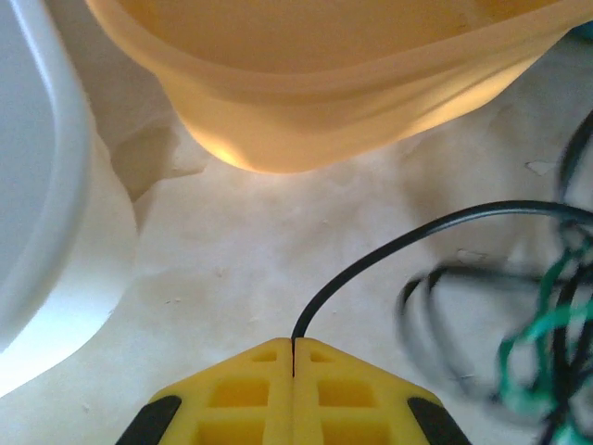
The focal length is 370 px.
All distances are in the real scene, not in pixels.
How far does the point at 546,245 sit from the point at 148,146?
156 mm

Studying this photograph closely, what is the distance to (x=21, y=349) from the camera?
75 millimetres

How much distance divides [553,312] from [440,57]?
0.097 metres

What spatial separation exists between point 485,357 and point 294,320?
0.066 m

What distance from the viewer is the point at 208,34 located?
0.156 metres

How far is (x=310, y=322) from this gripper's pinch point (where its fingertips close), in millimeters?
30

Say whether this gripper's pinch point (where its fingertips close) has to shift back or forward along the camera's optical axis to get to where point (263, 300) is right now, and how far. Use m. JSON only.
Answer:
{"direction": "forward", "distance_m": 0.031}

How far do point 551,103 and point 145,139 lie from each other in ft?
0.566

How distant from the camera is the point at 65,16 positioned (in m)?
0.159

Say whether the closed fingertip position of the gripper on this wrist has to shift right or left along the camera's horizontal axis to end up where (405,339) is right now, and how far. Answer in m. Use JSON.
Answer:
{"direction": "right", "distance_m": 0.038}

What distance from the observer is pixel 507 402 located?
11.8cm

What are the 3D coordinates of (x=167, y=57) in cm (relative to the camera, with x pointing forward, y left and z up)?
(7.5, 2.6, 3.5)

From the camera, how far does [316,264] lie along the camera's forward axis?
0.425 ft

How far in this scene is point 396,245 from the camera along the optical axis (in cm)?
13.1

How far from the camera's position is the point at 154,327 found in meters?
0.120

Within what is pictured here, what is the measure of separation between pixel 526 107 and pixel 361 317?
11.8 cm

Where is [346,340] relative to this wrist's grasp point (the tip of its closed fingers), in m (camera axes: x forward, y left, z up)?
(0.028, -0.018, -0.004)

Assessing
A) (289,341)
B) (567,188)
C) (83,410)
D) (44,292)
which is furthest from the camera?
(567,188)

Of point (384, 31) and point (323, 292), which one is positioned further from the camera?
point (384, 31)

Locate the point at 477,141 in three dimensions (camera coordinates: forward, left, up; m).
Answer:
(0.149, -0.077, 0.035)

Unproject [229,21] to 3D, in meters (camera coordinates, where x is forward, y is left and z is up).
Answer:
(0.159, 0.027, 0.089)

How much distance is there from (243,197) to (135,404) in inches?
3.03

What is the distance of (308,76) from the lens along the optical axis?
0.246 ft

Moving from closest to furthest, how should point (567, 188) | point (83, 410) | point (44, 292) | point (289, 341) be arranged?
1. point (44, 292)
2. point (289, 341)
3. point (83, 410)
4. point (567, 188)

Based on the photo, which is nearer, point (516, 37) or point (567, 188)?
point (516, 37)

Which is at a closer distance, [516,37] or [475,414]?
[516,37]

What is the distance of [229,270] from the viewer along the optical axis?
0.418 feet
